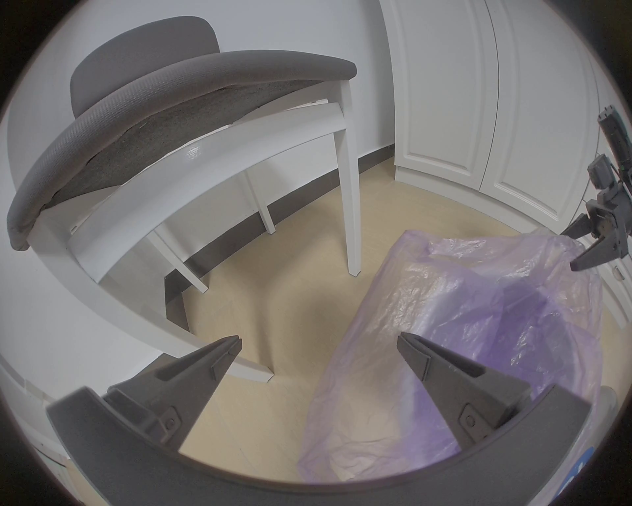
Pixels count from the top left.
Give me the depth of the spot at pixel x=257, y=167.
53.8 centimeters from the camera.
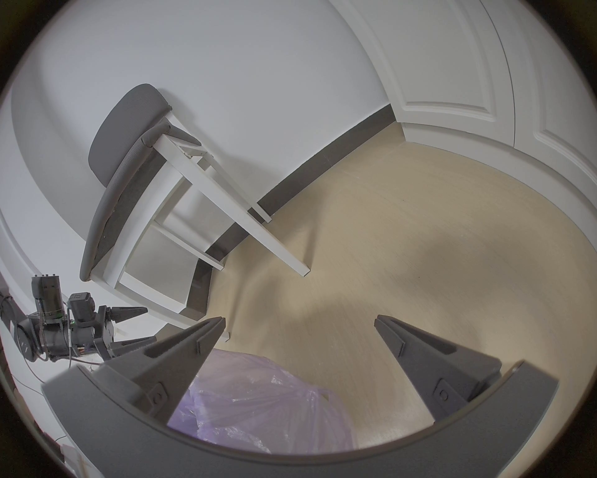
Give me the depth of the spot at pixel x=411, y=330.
6.1 centimeters from the camera.
